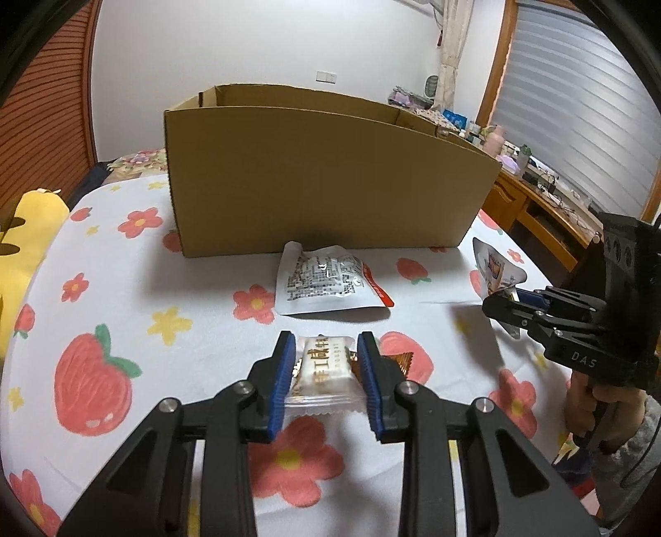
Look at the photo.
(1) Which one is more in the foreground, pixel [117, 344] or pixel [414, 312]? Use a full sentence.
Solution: Checking pixel [117, 344] against pixel [414, 312], the one with less depth is pixel [117, 344].
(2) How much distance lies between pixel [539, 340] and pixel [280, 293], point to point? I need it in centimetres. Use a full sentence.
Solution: The direct distance between pixel [539, 340] and pixel [280, 293] works out to 19.6 centimeters.
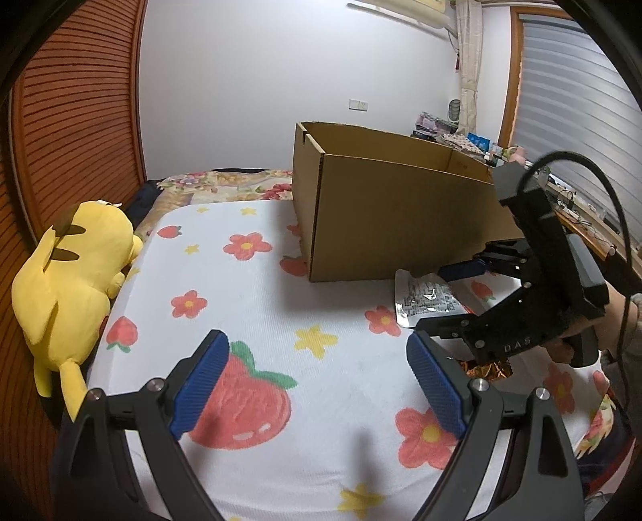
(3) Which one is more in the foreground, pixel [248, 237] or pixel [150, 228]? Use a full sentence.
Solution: Checking pixel [248, 237] against pixel [150, 228], the one with less depth is pixel [248, 237].
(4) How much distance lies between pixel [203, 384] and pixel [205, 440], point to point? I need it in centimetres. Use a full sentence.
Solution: The direct distance between pixel [203, 384] and pixel [205, 440] works out to 7.2 centimeters.
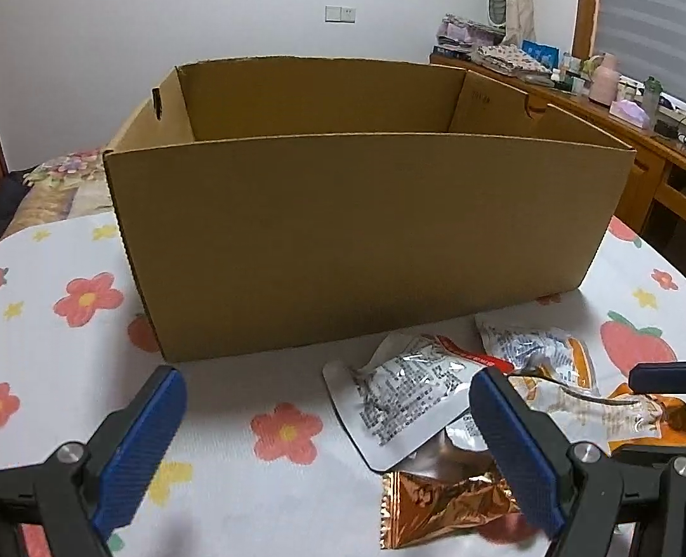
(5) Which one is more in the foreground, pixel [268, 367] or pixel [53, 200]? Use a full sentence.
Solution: Checking pixel [268, 367] against pixel [53, 200], the one with less depth is pixel [268, 367].
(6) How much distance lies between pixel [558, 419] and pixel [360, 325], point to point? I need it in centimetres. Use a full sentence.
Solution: The direct distance between pixel [558, 419] and pixel [360, 325] works out to 11.9 centimeters.
